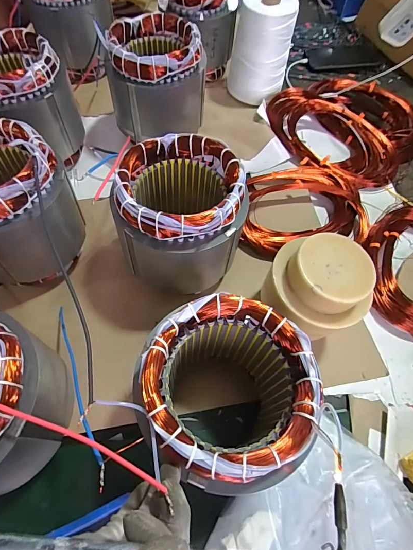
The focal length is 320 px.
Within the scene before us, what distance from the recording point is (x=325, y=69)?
0.77 meters

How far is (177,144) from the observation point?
379 mm

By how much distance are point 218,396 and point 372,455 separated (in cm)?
17.1

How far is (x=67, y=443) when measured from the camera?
1.141ft

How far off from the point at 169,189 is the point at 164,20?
12.40 inches

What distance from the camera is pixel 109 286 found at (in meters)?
0.45

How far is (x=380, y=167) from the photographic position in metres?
0.58

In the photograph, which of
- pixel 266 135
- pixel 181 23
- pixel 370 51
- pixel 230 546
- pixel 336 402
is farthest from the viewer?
pixel 370 51

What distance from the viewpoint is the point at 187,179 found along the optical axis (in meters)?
0.41

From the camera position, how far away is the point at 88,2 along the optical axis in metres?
0.60

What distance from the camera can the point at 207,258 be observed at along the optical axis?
1.384ft

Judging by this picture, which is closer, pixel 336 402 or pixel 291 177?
pixel 336 402

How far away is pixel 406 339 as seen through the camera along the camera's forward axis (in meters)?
0.44

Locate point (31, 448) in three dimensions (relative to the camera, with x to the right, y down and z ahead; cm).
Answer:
(-15.7, 15.5, 27.7)

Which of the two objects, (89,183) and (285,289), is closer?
(285,289)

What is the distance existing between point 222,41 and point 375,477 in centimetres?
76.6

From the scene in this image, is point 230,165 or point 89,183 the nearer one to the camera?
point 230,165

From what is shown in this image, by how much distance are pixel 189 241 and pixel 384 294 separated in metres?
0.32

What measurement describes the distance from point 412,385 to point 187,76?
53.6 cm

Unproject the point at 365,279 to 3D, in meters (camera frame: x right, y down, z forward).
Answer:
(0.162, 0.005, 0.332)

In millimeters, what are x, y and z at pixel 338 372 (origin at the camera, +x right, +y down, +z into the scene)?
(168, 125, 414)

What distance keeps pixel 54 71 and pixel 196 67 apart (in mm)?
210

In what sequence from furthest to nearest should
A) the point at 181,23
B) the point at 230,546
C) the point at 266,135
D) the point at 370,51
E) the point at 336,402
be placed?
the point at 370,51 → the point at 266,135 → the point at 181,23 → the point at 336,402 → the point at 230,546
